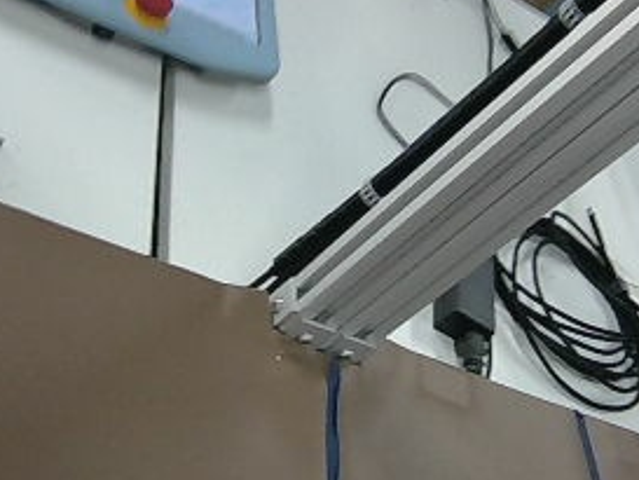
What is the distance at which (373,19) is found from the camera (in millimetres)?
1112

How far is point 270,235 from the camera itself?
0.829m

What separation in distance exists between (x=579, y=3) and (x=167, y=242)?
0.357 m

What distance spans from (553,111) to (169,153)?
1.222ft

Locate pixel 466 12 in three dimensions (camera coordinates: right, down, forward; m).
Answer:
(0.173, -0.266, 1.260)

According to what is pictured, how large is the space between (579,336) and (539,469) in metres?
0.272

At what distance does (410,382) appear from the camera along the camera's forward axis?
28.08 inches

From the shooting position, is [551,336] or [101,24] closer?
[101,24]

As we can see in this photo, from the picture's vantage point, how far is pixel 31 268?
58.0cm

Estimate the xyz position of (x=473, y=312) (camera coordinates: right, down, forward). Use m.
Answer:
(0.126, 0.059, 0.879)

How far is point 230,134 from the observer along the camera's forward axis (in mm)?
866

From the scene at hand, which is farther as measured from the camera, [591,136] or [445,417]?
[445,417]

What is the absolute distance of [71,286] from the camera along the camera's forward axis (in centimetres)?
58.9

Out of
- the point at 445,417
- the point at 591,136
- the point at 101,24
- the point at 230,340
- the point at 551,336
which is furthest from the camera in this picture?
the point at 551,336

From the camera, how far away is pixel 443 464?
0.690 m

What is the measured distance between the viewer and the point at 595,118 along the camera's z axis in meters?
0.518

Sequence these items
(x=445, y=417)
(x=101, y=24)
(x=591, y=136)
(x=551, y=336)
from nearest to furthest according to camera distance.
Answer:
(x=591, y=136)
(x=445, y=417)
(x=101, y=24)
(x=551, y=336)

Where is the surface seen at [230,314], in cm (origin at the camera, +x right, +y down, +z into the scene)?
(-5.2, 4.4, 64.6)

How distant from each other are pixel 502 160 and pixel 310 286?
0.505 feet

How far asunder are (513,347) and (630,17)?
0.498m

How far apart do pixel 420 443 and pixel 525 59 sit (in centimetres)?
26.8

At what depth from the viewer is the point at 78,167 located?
0.743m

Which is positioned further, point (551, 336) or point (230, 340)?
point (551, 336)
